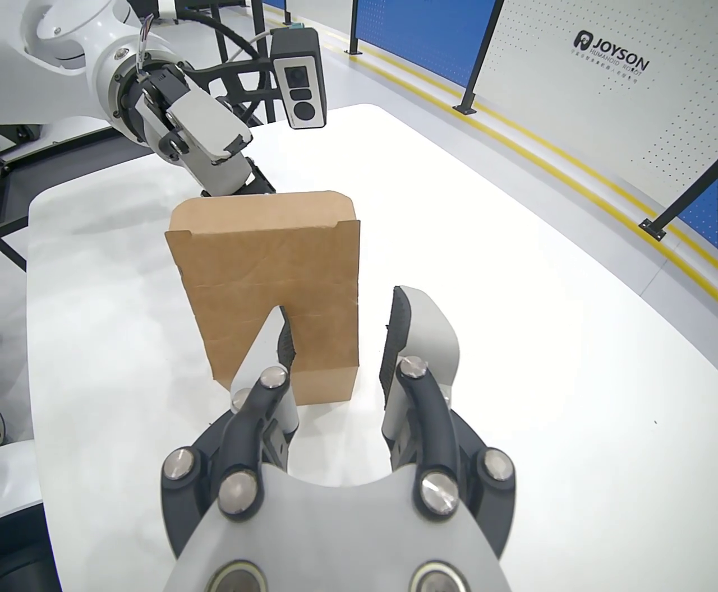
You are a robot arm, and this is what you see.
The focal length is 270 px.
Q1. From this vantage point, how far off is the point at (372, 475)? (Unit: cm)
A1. 20.4cm

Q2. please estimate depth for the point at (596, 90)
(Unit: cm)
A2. 126.7cm

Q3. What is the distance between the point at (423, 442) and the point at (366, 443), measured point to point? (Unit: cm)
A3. 16.7cm

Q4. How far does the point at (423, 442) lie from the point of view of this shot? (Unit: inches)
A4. 2.6in

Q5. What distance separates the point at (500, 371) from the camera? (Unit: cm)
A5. 25.2cm

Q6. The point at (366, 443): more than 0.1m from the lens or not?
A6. Yes

